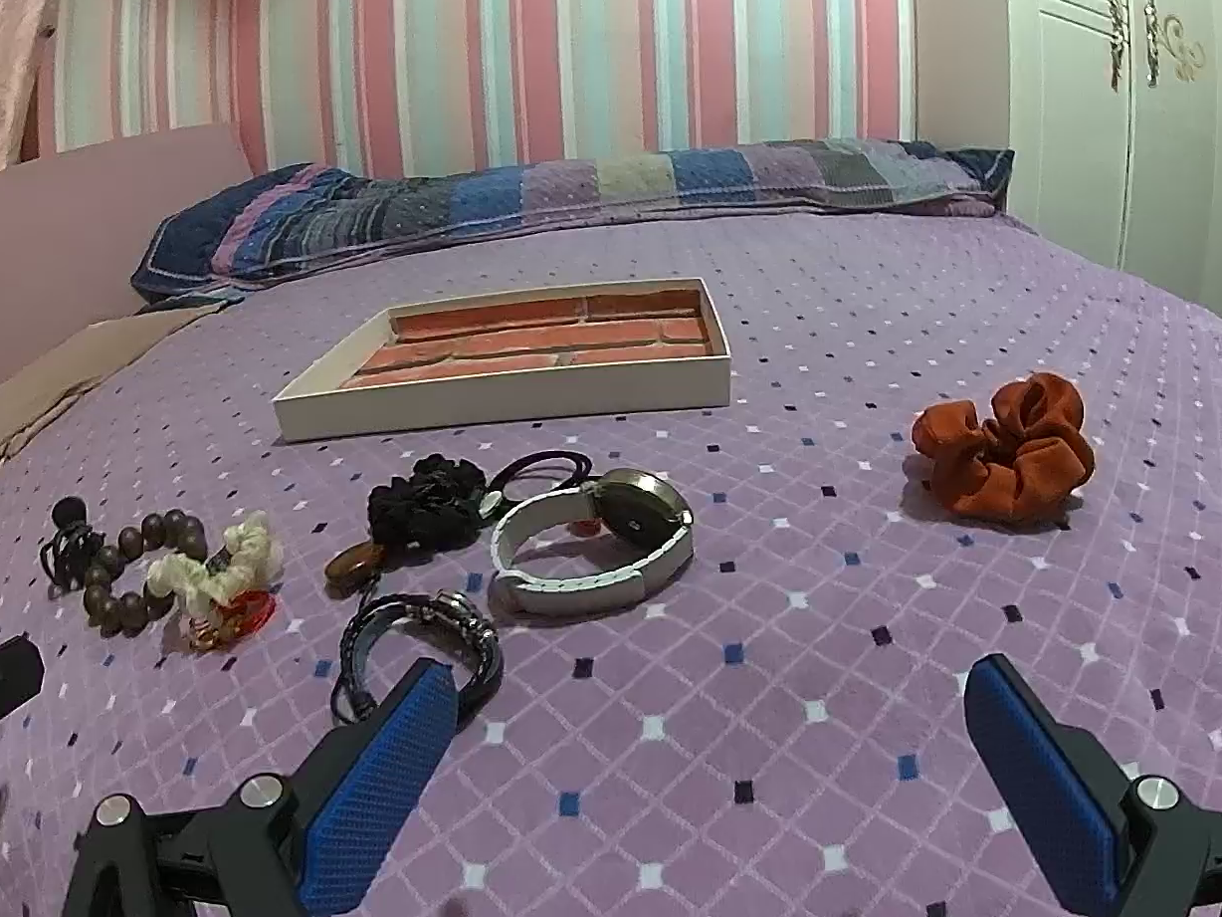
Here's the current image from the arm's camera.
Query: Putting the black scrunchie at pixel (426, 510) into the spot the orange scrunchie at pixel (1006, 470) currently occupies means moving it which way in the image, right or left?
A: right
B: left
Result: A
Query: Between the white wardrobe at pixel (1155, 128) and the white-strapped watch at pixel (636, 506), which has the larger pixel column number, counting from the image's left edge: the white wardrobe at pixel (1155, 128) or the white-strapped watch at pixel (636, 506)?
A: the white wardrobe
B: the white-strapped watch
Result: A
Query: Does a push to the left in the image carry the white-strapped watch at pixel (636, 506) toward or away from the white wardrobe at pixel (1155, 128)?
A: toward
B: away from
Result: B
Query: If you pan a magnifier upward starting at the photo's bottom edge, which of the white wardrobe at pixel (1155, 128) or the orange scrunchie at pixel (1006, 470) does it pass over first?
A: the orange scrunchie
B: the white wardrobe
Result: A
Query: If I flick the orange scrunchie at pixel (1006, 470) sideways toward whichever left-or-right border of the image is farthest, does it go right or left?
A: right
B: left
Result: B
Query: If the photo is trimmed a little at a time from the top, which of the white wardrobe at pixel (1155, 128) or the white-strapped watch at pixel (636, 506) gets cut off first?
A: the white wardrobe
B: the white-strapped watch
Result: A
